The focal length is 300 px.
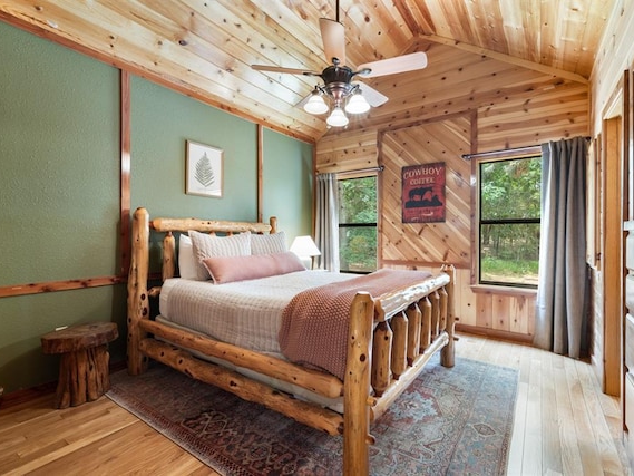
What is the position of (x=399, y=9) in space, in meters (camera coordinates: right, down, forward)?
(0.90, -2.47, 3.25)

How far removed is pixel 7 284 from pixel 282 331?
2.01 m

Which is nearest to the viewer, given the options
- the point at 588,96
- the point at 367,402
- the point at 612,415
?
the point at 367,402

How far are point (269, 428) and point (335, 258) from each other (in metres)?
2.88

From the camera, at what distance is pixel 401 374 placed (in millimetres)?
1722

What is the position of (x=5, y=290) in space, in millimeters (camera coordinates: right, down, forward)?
(-2123, 357, 2118)

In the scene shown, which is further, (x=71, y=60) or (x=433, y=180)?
(x=433, y=180)

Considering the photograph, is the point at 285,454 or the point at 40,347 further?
the point at 40,347

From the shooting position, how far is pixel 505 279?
3.43 meters

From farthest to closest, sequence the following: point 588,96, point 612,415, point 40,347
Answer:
1. point 588,96
2. point 40,347
3. point 612,415

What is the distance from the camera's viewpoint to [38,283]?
2.26 meters

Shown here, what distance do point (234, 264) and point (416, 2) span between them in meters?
3.19

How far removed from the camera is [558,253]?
2.89 metres

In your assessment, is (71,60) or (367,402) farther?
(71,60)

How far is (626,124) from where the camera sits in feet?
5.16

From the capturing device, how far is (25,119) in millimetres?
2188

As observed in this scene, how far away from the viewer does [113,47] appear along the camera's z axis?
2540 millimetres

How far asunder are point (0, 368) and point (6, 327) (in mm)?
274

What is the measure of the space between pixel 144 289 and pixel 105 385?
75cm

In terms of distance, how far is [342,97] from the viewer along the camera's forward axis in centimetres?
206

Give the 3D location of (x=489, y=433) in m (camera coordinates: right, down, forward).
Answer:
(1.01, 1.14, 1.74)

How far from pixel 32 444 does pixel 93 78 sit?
8.45 feet

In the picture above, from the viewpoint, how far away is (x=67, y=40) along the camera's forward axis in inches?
92.5
